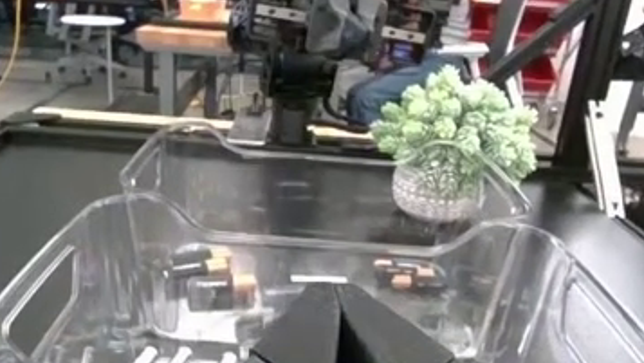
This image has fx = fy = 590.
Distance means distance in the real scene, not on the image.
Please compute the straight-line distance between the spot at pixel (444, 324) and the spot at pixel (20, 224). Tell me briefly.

Around 30.1 centimetres.

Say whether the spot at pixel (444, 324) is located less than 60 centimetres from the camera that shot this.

yes

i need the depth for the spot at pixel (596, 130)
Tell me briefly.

It's 65.7 centimetres away.

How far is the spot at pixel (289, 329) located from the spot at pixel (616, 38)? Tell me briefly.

It comes to 68.5 centimetres.

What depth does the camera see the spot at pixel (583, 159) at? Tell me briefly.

It's about 68.0 centimetres away.

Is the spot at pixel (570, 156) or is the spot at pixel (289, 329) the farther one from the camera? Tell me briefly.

That would be the spot at pixel (570, 156).

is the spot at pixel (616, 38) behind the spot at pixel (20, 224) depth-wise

yes

